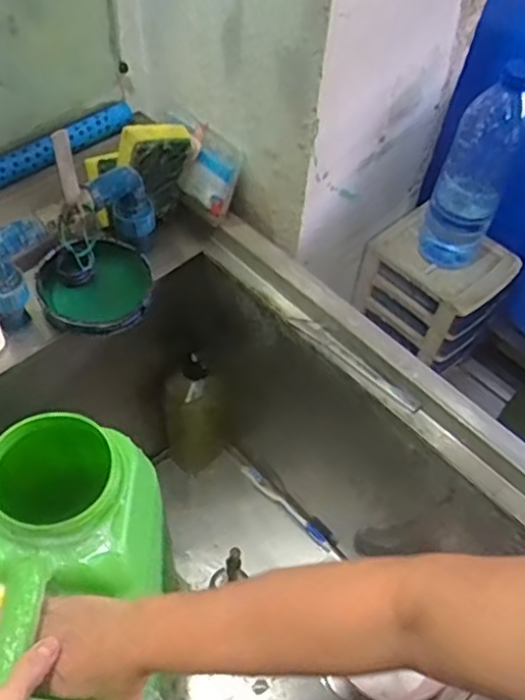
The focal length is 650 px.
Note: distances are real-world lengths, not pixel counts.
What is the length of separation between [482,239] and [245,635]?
0.636 meters

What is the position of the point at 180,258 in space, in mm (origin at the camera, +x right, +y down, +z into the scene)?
(-99, -109, 797)

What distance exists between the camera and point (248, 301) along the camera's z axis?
0.762 meters

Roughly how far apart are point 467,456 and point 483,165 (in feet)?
1.153

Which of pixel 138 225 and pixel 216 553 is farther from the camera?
pixel 216 553

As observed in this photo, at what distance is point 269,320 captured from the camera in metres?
0.757

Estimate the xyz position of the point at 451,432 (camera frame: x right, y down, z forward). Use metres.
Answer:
(0.184, 0.082, 0.635)

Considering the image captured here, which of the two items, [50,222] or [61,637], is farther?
[50,222]

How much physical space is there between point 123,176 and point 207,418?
15.38 inches

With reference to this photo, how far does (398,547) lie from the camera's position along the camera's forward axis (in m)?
0.887

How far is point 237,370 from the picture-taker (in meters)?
0.860

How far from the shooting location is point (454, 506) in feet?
2.157

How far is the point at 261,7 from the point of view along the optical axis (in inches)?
23.97

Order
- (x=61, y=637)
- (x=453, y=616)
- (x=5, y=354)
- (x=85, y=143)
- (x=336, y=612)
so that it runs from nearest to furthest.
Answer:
(x=453, y=616)
(x=336, y=612)
(x=61, y=637)
(x=5, y=354)
(x=85, y=143)

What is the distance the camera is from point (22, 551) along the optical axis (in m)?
0.526

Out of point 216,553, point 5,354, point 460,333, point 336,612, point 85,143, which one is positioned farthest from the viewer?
point 216,553

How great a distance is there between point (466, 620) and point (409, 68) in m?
0.570

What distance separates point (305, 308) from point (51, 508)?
34.4 cm

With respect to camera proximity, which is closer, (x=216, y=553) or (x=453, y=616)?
(x=453, y=616)

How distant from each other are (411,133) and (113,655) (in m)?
0.645

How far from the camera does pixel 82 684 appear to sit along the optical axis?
18.23 inches

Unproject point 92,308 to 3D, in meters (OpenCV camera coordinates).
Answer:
(-0.187, -0.045, 0.715)

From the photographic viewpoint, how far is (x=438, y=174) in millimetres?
825
